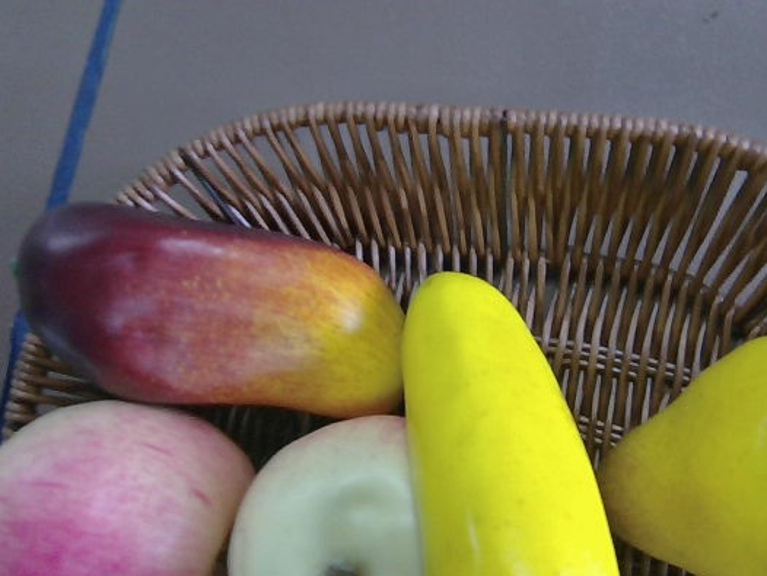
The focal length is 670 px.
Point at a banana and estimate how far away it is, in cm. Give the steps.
Location: (500, 497)
Edges: (416, 498), (596, 480)
Apparent span = sqrt((596 - 416)**2 + (498 - 480)**2) = 181 px
Real span ~ 3.6 cm
Depth = focal length * real span / apparent span = 670 * 3.6 / 181 = 13.3 cm
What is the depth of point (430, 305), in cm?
16.9
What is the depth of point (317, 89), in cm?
32.7
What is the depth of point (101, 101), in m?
0.354
